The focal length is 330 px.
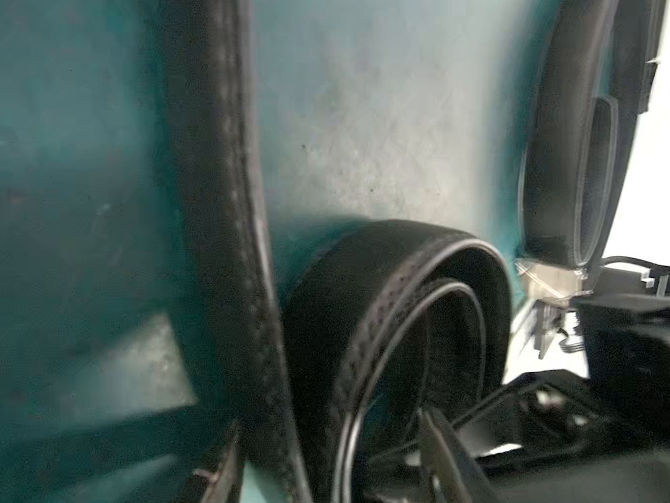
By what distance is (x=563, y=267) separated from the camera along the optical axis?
26.3 centimetres

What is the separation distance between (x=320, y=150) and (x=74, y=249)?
0.215ft

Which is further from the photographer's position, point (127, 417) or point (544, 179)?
point (544, 179)

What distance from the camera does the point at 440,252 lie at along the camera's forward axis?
4.02 inches

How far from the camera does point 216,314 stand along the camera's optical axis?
0.252 feet

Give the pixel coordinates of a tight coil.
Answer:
(395, 335)

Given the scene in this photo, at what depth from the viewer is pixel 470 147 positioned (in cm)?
17.5

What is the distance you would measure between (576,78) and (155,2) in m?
0.272

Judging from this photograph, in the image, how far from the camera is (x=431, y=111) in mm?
141

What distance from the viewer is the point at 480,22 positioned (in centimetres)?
15.9

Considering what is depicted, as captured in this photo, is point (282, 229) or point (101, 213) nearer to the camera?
point (101, 213)

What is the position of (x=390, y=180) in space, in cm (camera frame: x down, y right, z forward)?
(-2.5, 2.1, 12.7)

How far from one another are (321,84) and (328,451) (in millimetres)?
93

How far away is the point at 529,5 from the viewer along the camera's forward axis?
0.657 ft

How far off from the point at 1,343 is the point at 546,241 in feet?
1.004

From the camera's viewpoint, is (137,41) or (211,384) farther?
(211,384)

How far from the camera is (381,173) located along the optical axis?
0.121m

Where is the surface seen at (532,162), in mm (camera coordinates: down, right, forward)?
(-61, 146, 250)
